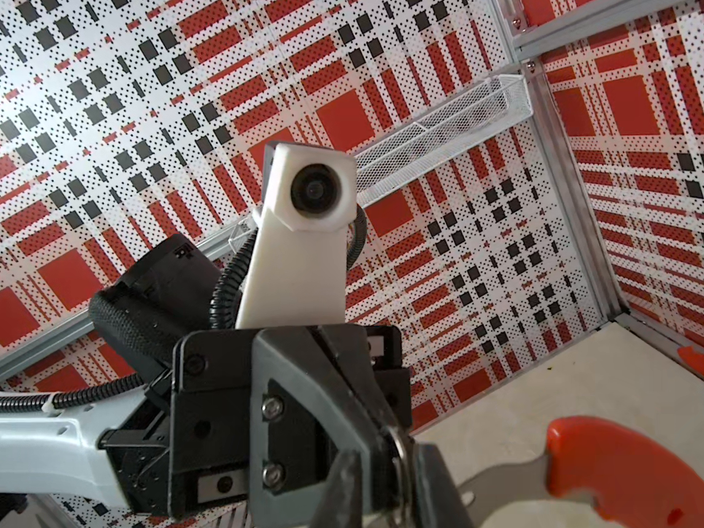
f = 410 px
The point at x=234, y=341 and the point at x=513, y=371: which of them is farther from the lens? Use a full sentence.
Answer:
Depth comparison of the point at x=234, y=341 and the point at x=513, y=371: the farther is the point at x=513, y=371.
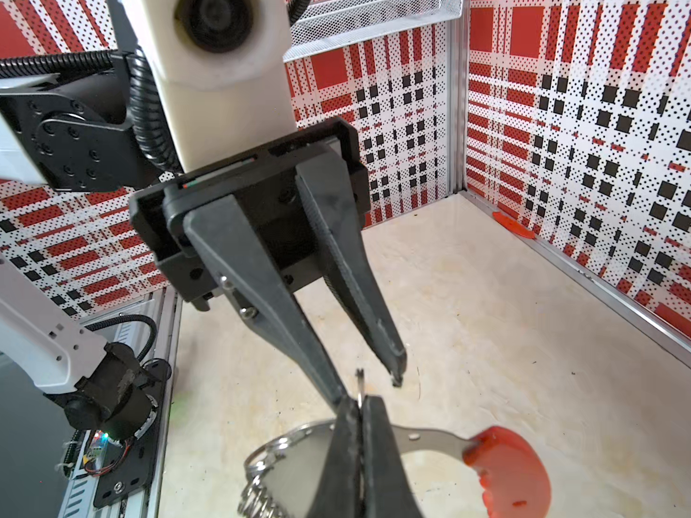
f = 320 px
The point at x=58, y=139 and the point at x=462, y=30: which of them is farther from the lens? Use a full sentence.
Answer:
Depth comparison of the point at x=58, y=139 and the point at x=462, y=30: the farther is the point at x=462, y=30.
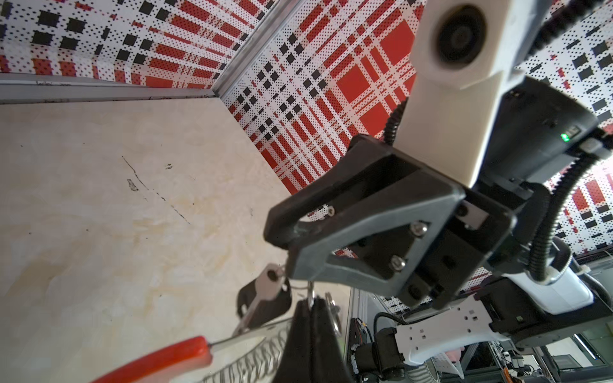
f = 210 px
The point at x=202, y=78 and the point at x=94, y=26: which of them is farther from the lens? Use a full sentence.
Answer:
Depth comparison of the point at x=202, y=78 and the point at x=94, y=26: the farther is the point at x=202, y=78.
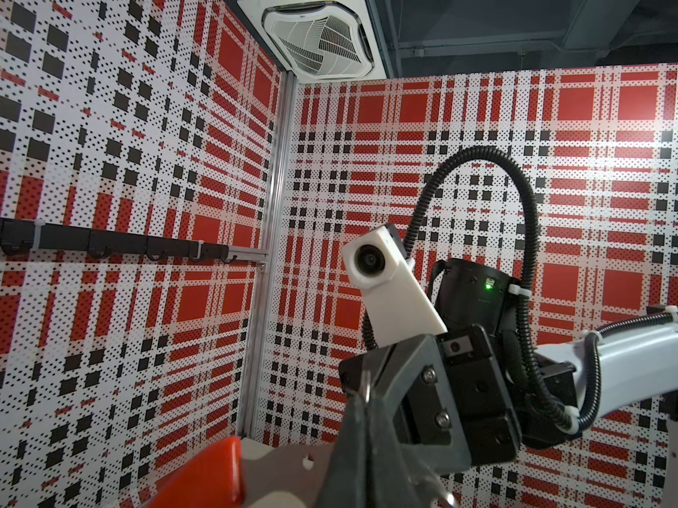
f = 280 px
The point at x=538, y=490 and the point at x=137, y=34: which of them is farther from the lens? Use a full sentence.
Answer:
Depth comparison of the point at x=538, y=490 and the point at x=137, y=34: the farther is the point at x=538, y=490.
